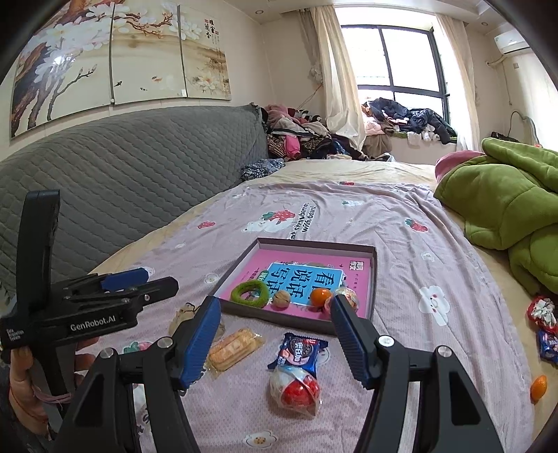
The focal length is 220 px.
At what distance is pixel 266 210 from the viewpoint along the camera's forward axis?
0.782 metres

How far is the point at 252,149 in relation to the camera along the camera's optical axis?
5.159ft

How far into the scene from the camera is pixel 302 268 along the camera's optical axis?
475 mm

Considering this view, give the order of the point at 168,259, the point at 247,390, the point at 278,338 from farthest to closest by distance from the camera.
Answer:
the point at 168,259, the point at 278,338, the point at 247,390

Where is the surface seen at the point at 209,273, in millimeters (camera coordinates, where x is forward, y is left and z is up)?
(496, 163, -71)

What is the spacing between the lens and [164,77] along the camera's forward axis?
36.86 inches

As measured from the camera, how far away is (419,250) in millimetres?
445

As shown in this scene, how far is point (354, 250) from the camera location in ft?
1.560

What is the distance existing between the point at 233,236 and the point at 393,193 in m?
0.626

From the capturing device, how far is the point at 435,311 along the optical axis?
28.7cm

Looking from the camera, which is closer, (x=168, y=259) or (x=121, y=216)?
(x=168, y=259)

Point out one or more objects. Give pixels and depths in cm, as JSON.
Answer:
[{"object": "box", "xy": [279, 319], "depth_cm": 34.5}, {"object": "blue snack packet", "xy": [298, 352], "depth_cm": 26.6}, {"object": "red-and-white wrapped ball", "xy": [296, 390], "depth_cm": 19.1}, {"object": "biscuit", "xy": [234, 348], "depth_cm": 28.3}]

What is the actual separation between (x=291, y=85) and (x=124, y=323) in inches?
118.90

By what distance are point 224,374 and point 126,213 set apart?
30.46 inches

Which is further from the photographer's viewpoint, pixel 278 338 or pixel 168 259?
pixel 168 259

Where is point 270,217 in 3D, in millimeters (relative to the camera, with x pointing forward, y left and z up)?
(724, 21, 88)

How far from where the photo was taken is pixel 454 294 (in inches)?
11.88

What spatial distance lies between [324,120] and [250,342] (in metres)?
2.600
